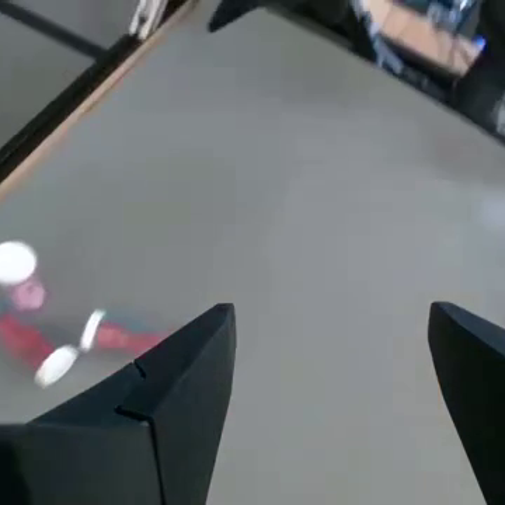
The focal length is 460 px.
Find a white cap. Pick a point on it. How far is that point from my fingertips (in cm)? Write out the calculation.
Where the fingertips would meet: at (345, 328), depth ≈ 10.9 cm
White cap: at (11, 260), depth ≈ 27.2 cm
Ahead = object depth - fingertip depth = 27.2 - 10.9 = 16.3 cm
Right of the fingertips ≈ -18.4 cm
Down from the fingertips ≈ -1.2 cm
Total distance = √(ahead² + right² + down²) = √(16.3² + (-18.4)² + (-1.2)²) = 24.6 cm
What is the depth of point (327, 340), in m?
0.37
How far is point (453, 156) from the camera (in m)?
0.53
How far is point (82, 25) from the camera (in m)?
1.52
